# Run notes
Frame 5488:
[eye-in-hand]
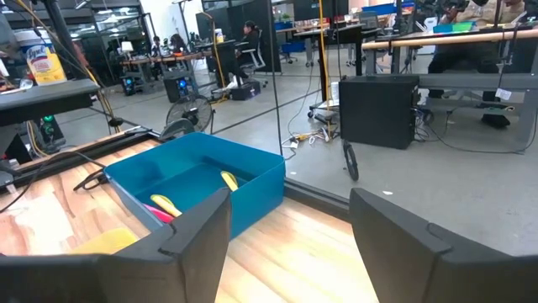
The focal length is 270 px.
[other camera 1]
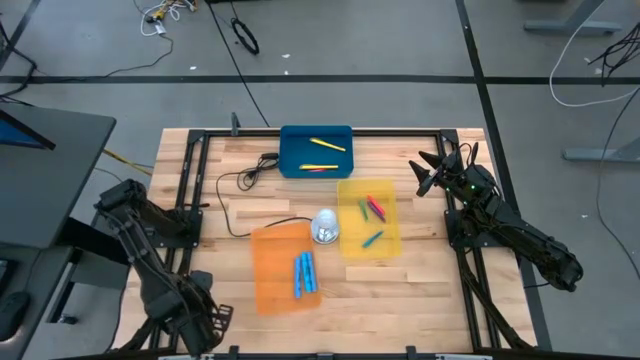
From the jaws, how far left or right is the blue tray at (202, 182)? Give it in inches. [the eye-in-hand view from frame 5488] 5.1 to the left
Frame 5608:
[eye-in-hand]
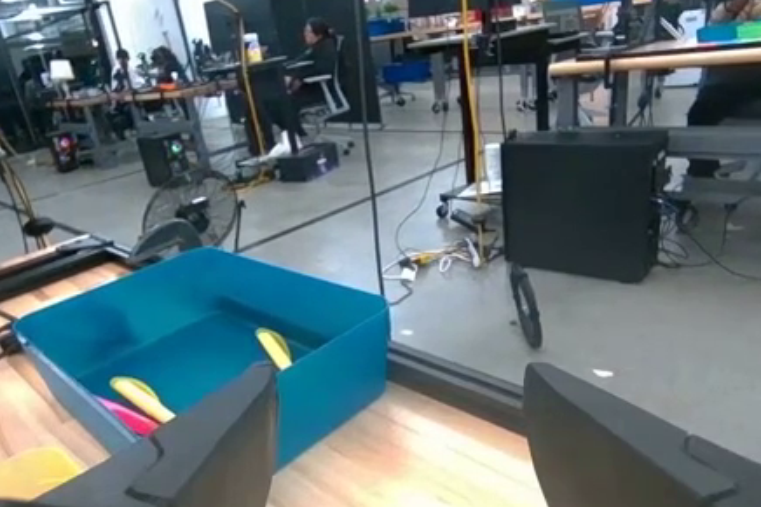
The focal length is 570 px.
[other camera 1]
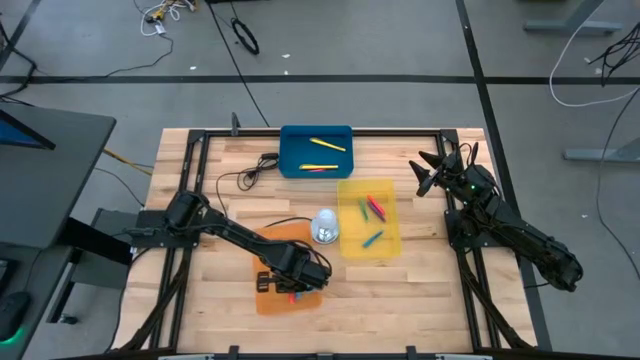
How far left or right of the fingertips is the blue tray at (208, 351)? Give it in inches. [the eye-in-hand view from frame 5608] 5.4 to the left
